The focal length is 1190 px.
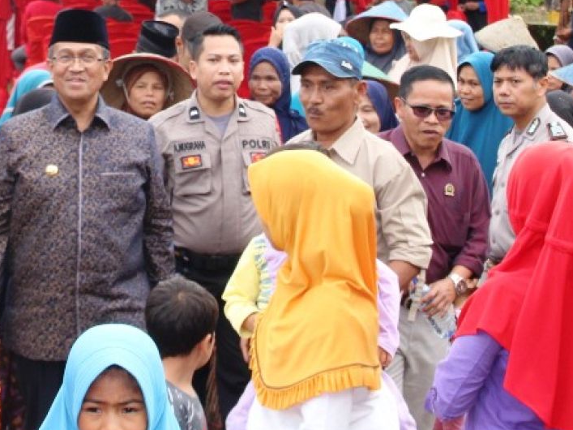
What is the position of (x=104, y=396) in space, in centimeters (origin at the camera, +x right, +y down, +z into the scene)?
(-42, 42, 272)

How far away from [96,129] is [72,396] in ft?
5.45

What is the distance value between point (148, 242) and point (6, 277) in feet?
1.72

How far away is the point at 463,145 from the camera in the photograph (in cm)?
549

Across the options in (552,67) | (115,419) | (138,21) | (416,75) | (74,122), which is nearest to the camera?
(115,419)

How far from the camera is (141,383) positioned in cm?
270

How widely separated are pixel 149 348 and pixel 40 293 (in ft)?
4.84

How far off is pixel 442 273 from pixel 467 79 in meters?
1.48

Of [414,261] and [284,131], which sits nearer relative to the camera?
[414,261]

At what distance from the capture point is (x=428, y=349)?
4.65 metres

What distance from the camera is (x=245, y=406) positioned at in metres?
3.53

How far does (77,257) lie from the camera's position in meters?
4.11

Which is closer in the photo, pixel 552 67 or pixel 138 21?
pixel 552 67

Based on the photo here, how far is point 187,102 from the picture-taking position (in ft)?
16.5

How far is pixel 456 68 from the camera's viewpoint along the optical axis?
6567 mm

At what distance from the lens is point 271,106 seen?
20.9 ft

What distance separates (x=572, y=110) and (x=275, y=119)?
1.64 metres

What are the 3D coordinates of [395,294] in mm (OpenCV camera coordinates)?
(320, 235, 3518)

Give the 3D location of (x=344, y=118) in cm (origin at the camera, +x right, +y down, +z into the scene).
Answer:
(21, -36, 436)

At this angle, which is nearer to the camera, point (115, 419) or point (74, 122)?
point (115, 419)

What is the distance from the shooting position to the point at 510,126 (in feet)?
19.6

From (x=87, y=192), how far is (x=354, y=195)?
4.44ft

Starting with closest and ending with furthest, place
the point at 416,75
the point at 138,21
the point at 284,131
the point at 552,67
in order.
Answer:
the point at 416,75 < the point at 284,131 < the point at 552,67 < the point at 138,21
